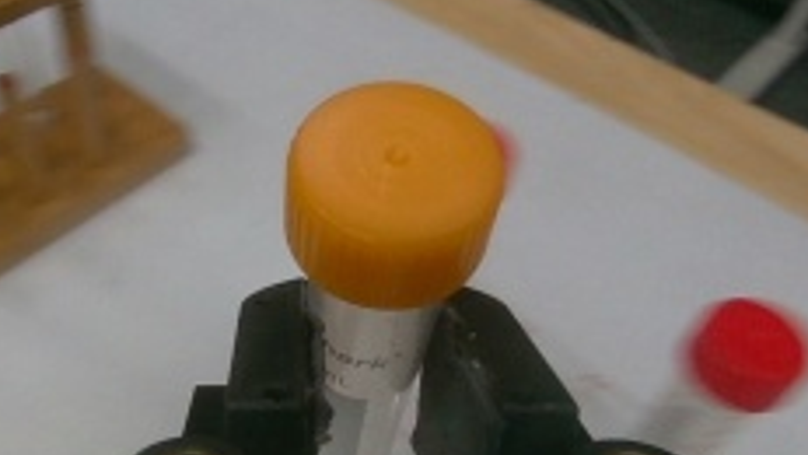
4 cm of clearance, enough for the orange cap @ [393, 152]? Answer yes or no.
yes
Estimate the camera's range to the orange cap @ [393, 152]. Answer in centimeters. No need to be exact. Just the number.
6
